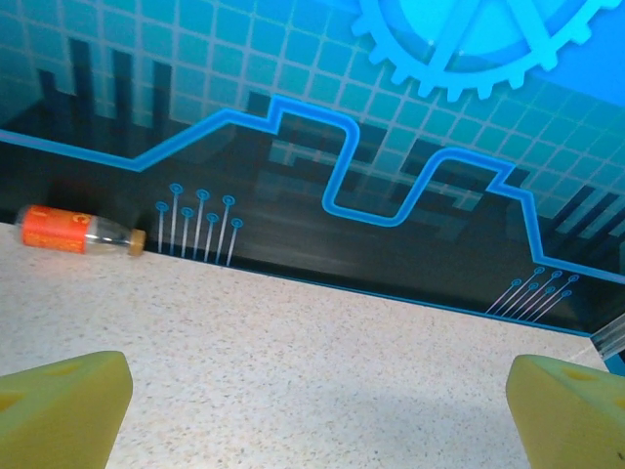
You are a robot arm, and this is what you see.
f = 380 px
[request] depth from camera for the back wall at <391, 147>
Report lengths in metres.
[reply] 0.490 m
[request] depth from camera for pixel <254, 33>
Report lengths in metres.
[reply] 0.397 m
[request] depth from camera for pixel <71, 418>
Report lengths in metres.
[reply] 0.073 m
